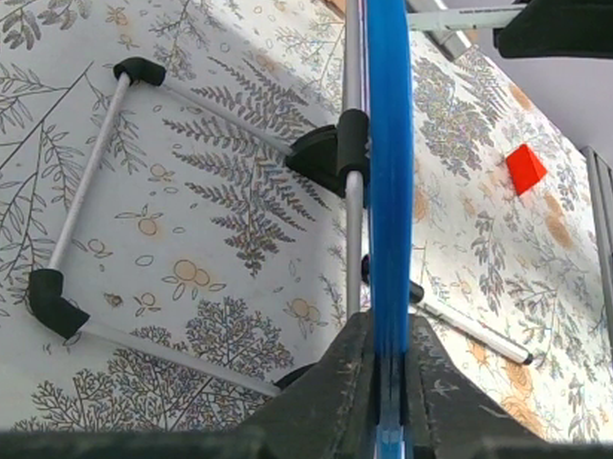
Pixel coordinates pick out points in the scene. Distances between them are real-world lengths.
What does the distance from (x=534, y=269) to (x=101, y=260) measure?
0.355m

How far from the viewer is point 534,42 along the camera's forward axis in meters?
0.299

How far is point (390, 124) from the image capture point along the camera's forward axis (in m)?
0.095

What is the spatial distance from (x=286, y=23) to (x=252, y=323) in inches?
10.14

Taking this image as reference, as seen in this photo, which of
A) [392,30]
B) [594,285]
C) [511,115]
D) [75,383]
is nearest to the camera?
[392,30]

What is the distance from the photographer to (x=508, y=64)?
75.1 cm

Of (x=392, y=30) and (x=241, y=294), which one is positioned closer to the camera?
(x=392, y=30)

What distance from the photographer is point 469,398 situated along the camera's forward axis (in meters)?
0.090

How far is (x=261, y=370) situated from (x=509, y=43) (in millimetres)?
193

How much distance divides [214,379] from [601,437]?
300mm

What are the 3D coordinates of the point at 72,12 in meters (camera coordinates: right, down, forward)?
(-0.111, -0.105, 0.329)

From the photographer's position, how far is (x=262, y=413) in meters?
0.090

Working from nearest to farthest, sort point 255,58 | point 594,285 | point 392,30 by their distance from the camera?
point 392,30 < point 255,58 < point 594,285

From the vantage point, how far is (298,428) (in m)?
0.082

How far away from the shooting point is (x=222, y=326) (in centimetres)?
27.6

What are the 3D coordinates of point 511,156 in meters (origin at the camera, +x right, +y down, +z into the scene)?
(0.191, -0.068, 0.578)

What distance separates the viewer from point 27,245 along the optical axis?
24.4cm

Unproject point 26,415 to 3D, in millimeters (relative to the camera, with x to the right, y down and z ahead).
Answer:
(-86, 58, 210)

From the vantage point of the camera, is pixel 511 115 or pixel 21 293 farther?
pixel 511 115

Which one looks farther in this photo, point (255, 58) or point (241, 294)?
point (255, 58)

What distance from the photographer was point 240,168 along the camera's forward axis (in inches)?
13.45

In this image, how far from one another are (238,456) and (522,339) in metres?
0.423

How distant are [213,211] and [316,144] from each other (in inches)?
3.17
